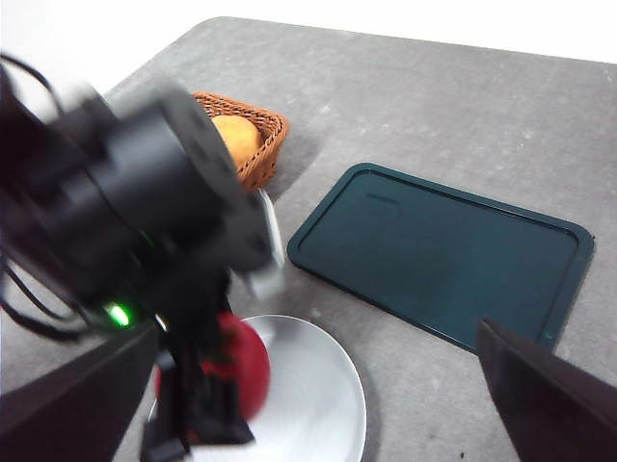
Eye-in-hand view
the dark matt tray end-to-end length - 26.6 cm
